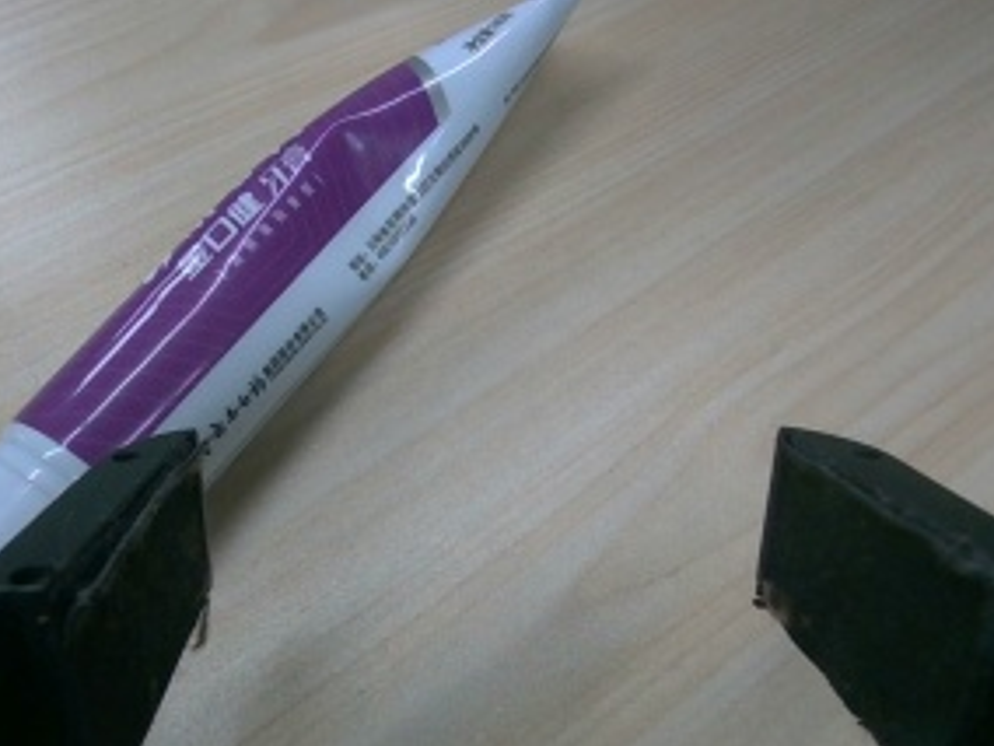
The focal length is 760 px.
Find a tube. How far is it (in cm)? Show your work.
Pixel: (229, 323)
Edge pixels: (197, 230), (324, 350)
Span in the image = sqrt((324 - 197)**2 + (350 - 230)**2) = 175 px
True span ~ 3.0 cm
Depth = focal length * true span / span in the image = 760 * 3.0 / 175 = 13.0 cm
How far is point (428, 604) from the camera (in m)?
0.128
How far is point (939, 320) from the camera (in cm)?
16.4
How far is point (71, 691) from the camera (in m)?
0.063
